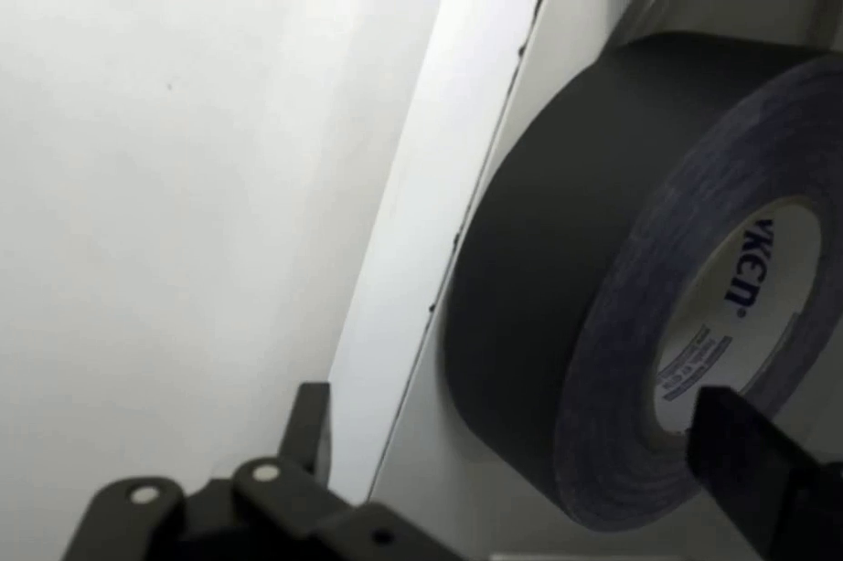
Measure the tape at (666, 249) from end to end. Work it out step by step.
Actual size ≈ 13.3 cm
Edge pixels: (514, 466), (807, 49)
Apparent size = √((807 - 514)² + (466 - 49)²) = 510 px
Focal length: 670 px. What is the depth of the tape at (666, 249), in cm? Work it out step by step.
Distance from the camera = focal length · actual size / apparent size = 670 · 13.3 / 510 = 17.5 cm
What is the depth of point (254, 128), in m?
0.202
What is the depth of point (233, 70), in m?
0.191
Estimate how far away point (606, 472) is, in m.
0.197
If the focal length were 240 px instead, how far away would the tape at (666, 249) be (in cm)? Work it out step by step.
Distance from the camera = focal length · actual size / apparent size = 240 · 13.3 / 510 = 6.3 cm
